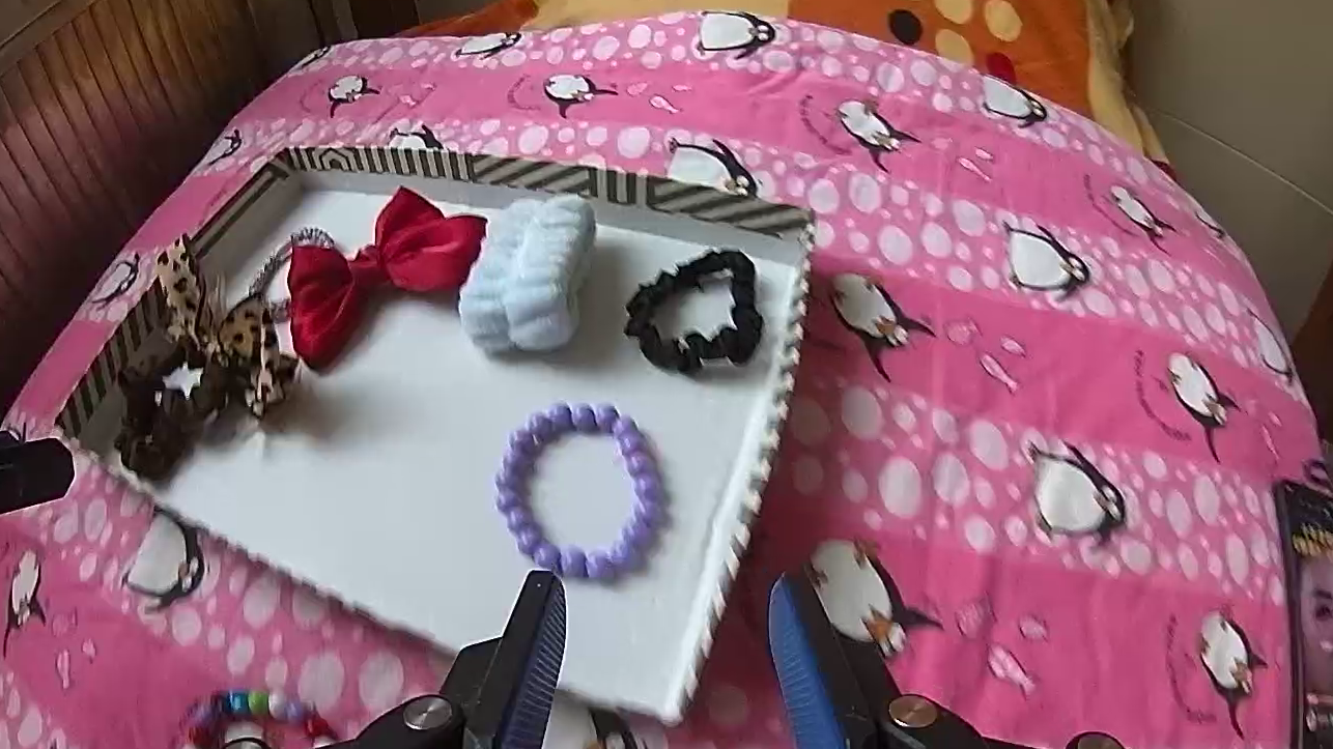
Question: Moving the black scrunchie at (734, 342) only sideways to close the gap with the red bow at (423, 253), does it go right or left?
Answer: Left.

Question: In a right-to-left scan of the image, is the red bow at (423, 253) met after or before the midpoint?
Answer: After.

